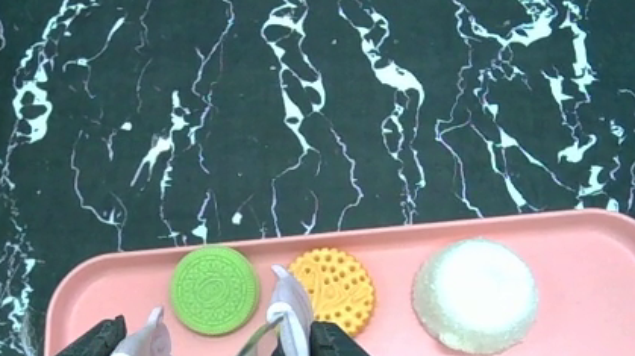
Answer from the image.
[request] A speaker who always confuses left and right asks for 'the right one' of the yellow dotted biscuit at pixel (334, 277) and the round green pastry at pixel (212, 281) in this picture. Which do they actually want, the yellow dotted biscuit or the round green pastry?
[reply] the round green pastry
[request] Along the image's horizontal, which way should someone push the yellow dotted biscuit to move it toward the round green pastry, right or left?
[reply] left
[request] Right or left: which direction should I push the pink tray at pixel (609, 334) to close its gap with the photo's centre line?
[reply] left
